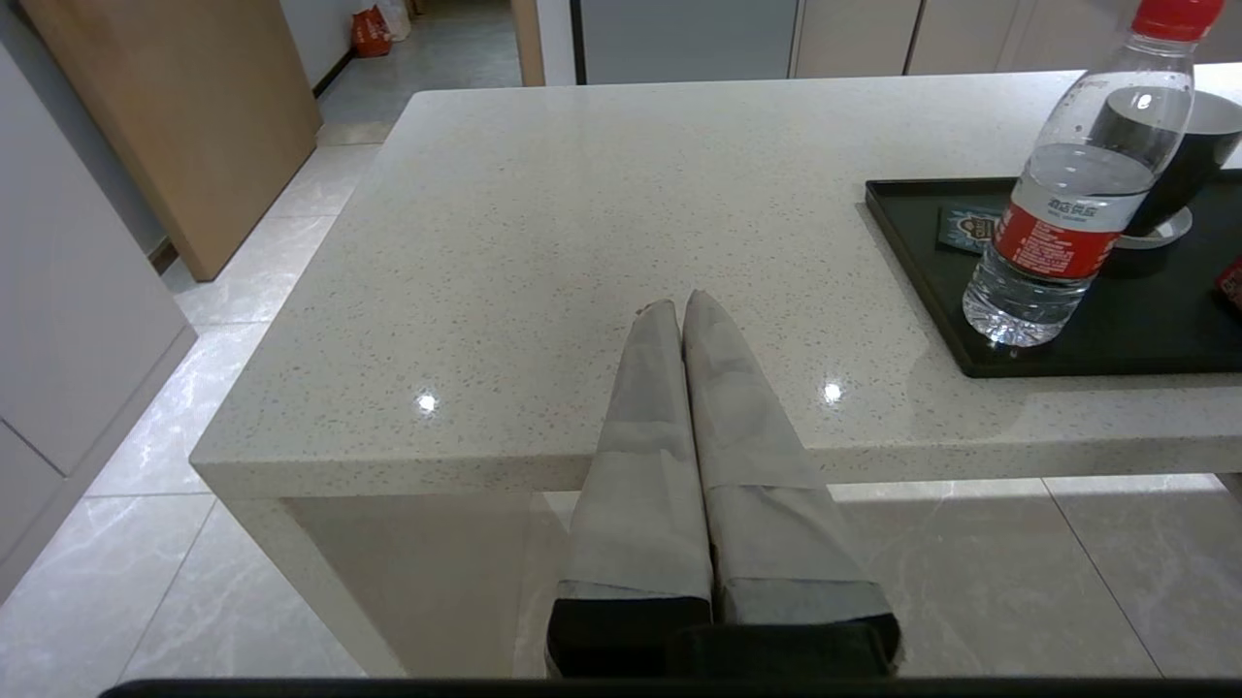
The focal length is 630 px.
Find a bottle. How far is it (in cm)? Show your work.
Location: (1110, 137)
Edge pixels: (1042, 129), (1145, 194)
Span in the image = √((1145 − 1042)² + (194 − 129)²) = 122 px
True span ≈ 6.6 cm
Distance = focal length × true span ÷ span in the image = 630 × 6.6 ÷ 122 = 34.1 cm
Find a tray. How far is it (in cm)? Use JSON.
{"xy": [1153, 323], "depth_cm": 44.5}
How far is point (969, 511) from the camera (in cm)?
127.9
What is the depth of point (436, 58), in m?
3.650
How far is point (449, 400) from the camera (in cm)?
40.3
